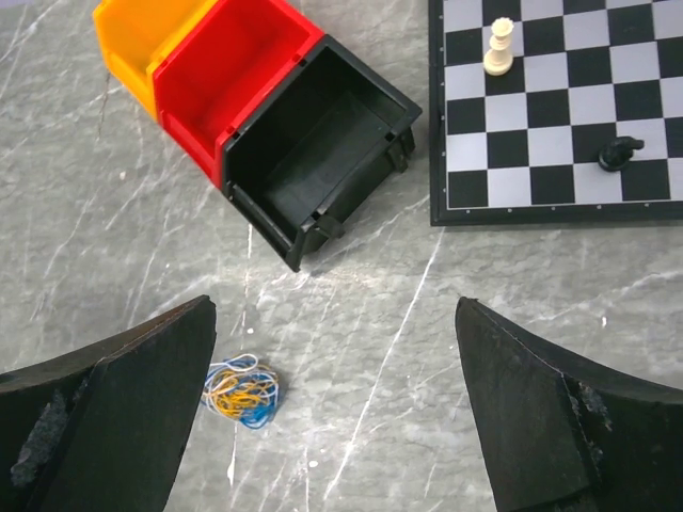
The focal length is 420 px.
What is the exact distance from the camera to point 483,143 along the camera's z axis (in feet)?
1.254

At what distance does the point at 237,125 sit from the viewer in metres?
0.383

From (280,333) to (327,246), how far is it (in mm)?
100

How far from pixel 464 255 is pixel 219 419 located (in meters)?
0.297

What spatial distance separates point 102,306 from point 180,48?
30.1 cm

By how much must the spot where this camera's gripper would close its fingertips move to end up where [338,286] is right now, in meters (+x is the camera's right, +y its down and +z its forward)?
(-0.005, 0.014, 0.268)

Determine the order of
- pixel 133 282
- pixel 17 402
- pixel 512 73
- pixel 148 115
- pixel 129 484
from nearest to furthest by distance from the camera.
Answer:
pixel 17 402
pixel 129 484
pixel 512 73
pixel 133 282
pixel 148 115

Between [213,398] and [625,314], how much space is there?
1.224ft

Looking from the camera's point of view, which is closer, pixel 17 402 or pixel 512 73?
pixel 17 402

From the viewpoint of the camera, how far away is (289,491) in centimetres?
39.9

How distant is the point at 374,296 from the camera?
407 mm

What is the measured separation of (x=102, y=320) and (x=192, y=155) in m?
0.220

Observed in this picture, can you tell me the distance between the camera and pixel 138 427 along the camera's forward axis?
0.316 feet

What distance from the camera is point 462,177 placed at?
0.383 meters

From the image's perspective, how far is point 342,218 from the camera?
40.5 cm

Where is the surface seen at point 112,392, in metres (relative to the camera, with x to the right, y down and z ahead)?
(-0.049, 0.028, 0.086)

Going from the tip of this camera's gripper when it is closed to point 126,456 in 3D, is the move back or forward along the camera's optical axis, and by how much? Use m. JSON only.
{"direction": "back", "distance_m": 0.058}

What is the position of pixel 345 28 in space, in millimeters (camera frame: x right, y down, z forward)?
(-5, -250, 461)

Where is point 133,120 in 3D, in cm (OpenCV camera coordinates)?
(-26.8, -16.6, 51.7)

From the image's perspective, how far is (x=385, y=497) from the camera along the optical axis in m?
0.376

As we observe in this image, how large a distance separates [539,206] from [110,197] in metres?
0.479

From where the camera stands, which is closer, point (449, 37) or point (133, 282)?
point (449, 37)

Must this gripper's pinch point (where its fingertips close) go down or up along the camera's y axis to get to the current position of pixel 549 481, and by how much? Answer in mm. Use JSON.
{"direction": "down", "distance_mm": 25}

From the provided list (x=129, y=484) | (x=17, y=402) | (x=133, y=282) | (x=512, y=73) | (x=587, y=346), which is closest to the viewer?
(x=17, y=402)

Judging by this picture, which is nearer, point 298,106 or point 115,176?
point 298,106

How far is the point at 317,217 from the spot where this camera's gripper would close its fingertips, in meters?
0.211

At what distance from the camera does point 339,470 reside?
39.0 cm
